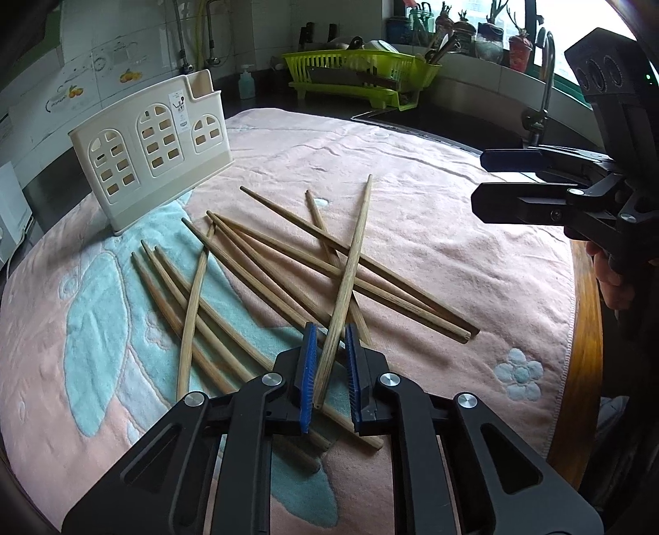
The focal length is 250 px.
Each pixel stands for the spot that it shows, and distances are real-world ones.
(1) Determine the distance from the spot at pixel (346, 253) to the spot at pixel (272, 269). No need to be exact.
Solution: Roughly 0.05 m.
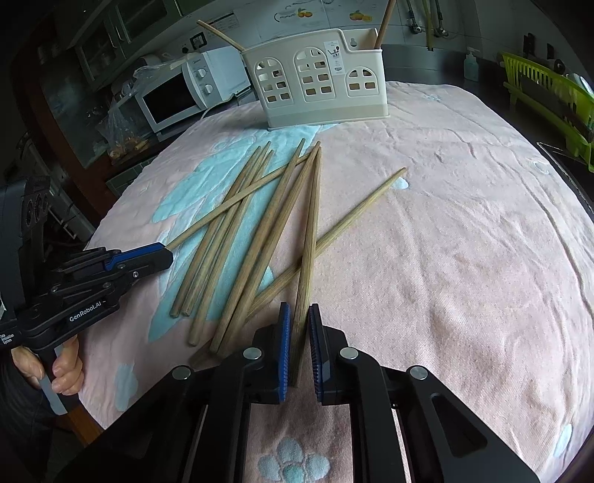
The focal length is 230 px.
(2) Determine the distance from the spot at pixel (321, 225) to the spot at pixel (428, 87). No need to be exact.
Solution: Roughly 0.52 m.
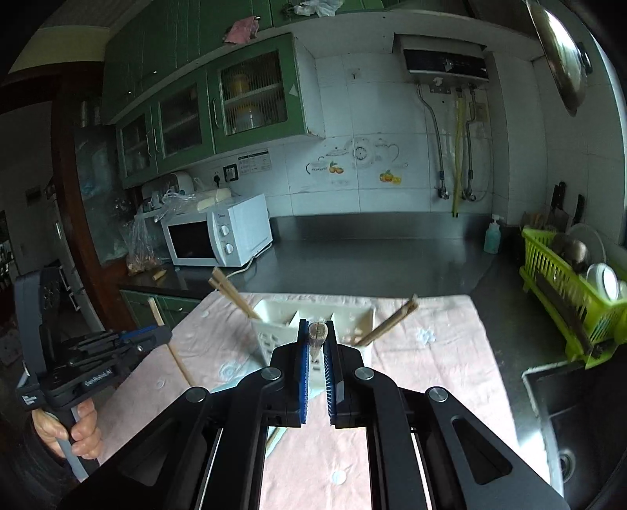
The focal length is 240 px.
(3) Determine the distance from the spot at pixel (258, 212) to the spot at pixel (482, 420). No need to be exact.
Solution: Roughly 1.06 m.
